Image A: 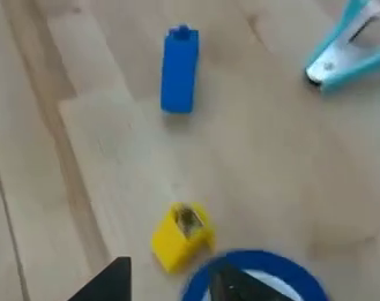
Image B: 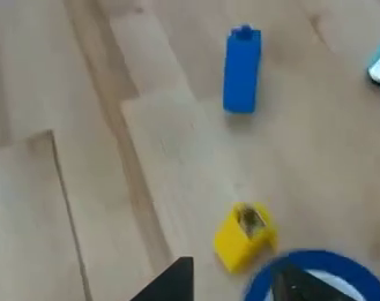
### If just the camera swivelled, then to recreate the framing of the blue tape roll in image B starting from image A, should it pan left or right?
left

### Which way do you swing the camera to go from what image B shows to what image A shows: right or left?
right

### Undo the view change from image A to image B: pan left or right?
right

